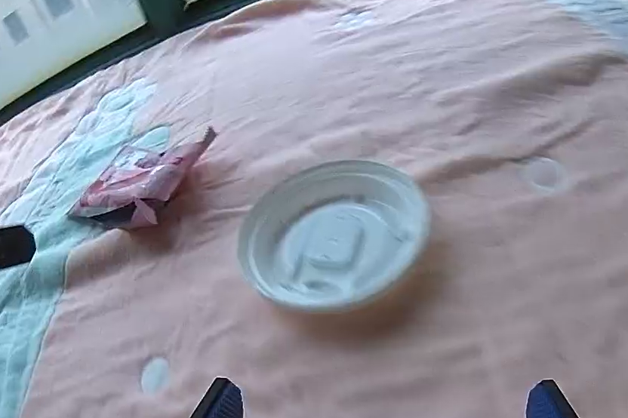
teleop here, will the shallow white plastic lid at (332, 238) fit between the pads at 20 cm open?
Yes
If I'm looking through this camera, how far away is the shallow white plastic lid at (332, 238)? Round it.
It's about 9 in away.
